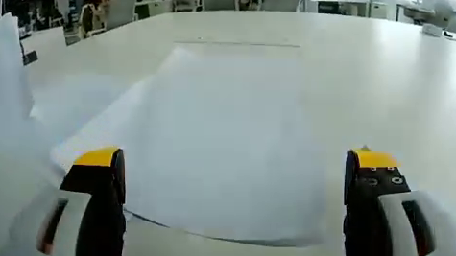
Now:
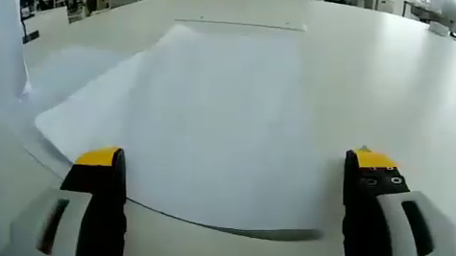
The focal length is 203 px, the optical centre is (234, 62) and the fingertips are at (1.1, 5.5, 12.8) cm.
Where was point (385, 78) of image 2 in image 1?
[381, 87]
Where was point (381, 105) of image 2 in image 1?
[378, 114]
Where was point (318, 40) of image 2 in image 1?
[314, 55]
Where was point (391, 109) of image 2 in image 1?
[388, 117]
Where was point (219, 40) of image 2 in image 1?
[217, 62]
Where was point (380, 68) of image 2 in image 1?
[377, 75]
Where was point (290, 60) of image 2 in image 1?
[288, 78]
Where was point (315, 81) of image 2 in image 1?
[313, 97]
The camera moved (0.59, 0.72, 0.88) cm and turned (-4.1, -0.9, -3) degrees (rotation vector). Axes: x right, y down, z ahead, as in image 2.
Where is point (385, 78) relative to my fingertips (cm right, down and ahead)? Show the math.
Same point in image 1: (381, 87)
Lens distortion: too large to triangulate
Estimated depth ≈ 21.0 cm
Right of the camera ≈ 19.7 cm
Down from the camera ≈ 2.1 cm
From the fingertips = (right, down, depth) - fingertips = (19.7, 2.1, 21.0) - (1.1, 5.5, 12.8) = (18.6, -3.4, 8.2) cm
Between the fingers? no
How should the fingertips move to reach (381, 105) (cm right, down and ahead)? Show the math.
Same point in image 1: (378, 114)
Lens distortion: too large to triangulate
Estimated depth ≈ 16.0 cm
Right of the camera ≈ 14.7 cm
Down from the camera ≈ 4.4 cm
From the fingertips = (right, down, depth) - fingertips = (14.7, 4.4, 16.0) - (1.1, 5.5, 12.8) = (13.6, -1.1, 3.2) cm
Between the fingers? no
